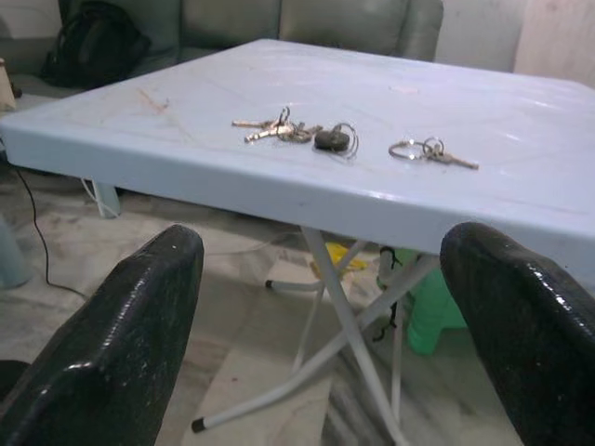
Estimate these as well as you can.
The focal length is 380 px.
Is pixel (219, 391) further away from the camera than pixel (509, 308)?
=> Yes
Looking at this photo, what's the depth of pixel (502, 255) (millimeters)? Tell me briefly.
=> 78 millimeters.
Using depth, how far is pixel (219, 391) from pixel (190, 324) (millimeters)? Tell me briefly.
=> roughly 915 millimeters
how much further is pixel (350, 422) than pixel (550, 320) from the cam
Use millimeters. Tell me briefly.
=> Close to 796 millimeters.
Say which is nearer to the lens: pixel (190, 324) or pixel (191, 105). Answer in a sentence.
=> Pixel (190, 324) is nearer the lens.
